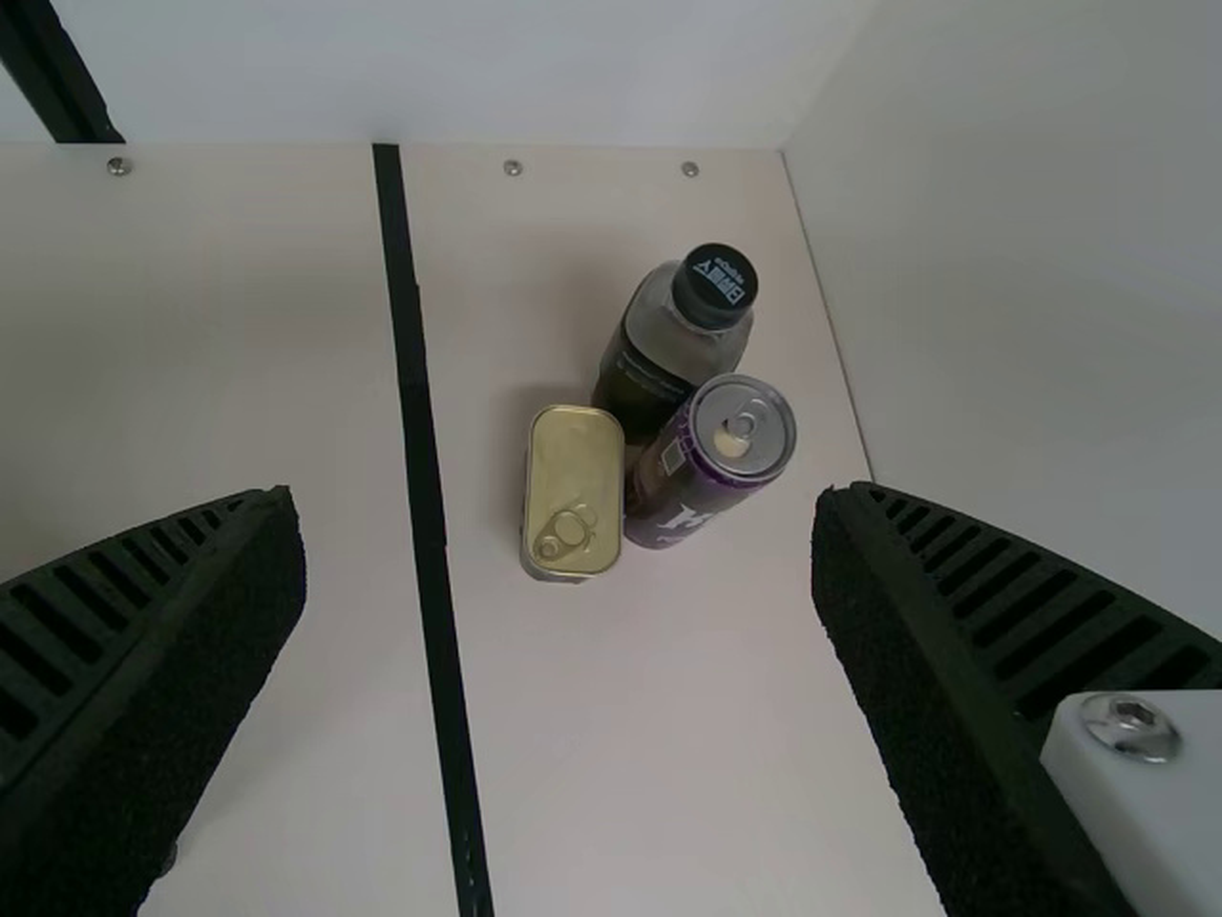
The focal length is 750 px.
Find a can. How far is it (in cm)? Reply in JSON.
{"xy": [728, 444], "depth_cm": 35.2}
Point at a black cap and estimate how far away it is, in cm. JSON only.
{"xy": [715, 287], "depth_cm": 36.0}
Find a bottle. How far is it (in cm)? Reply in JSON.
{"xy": [684, 325], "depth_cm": 37.7}
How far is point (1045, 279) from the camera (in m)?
0.390
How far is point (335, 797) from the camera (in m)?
0.397
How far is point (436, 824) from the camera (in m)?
0.404
